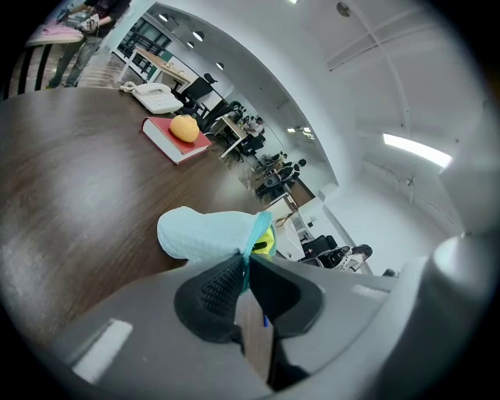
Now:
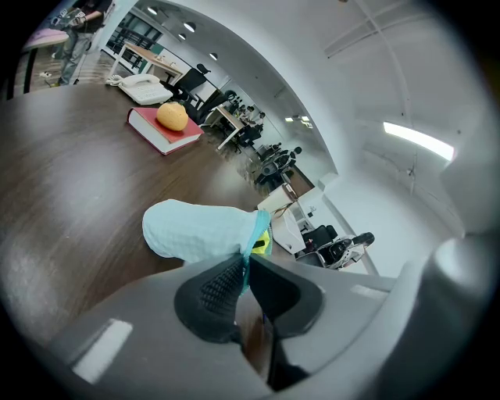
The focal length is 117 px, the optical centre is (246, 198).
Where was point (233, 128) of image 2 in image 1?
[236, 137]
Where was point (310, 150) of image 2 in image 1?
[311, 160]
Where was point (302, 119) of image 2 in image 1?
[304, 130]
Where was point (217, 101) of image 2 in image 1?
[222, 111]
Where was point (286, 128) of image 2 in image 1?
[288, 139]
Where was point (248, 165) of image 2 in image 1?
[249, 174]
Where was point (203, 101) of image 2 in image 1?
[209, 110]
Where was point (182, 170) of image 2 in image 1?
[192, 179]
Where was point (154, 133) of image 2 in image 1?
[167, 143]
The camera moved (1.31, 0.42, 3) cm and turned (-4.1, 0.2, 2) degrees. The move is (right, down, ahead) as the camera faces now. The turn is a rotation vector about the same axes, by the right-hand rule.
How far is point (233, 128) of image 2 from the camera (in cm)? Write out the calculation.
Match in image 1: (236, 137)
Lens distortion: too large to triangulate
Depth by eye ≈ 340.1 cm
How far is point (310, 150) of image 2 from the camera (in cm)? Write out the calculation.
Match in image 1: (311, 160)
Lens distortion: too large to triangulate
Depth by eye ≈ 424.1 cm
